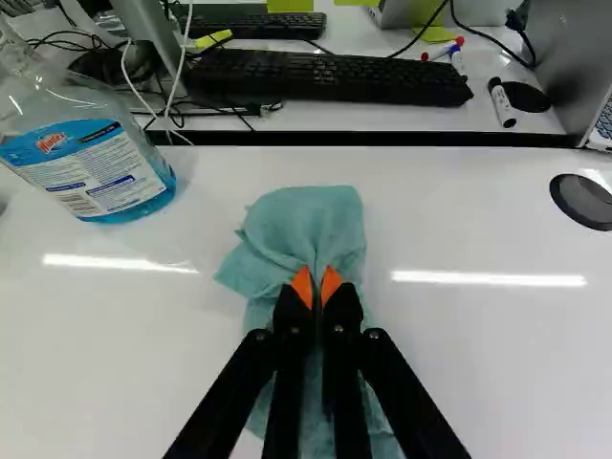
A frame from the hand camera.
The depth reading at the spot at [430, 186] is 29 cm.
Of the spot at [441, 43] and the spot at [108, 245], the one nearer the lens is the spot at [108, 245].
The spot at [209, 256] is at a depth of 25 cm.
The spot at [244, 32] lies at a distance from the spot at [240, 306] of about 56 cm.
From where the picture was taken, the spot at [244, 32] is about 47 cm away.
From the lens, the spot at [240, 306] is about 22 cm away.
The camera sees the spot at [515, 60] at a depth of 44 cm.
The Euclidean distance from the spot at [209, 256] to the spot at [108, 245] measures 12 cm.
